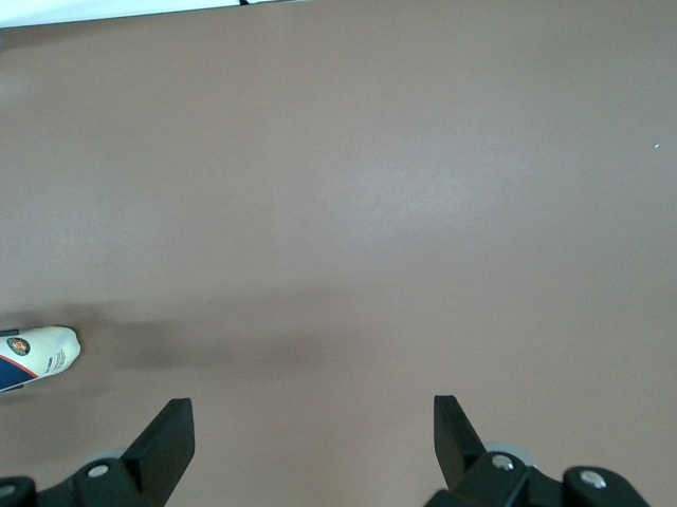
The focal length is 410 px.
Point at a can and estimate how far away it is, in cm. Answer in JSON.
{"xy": [37, 355], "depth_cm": 54.3}
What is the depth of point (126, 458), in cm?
11.6
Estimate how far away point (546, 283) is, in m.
0.626
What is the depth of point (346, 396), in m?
0.643
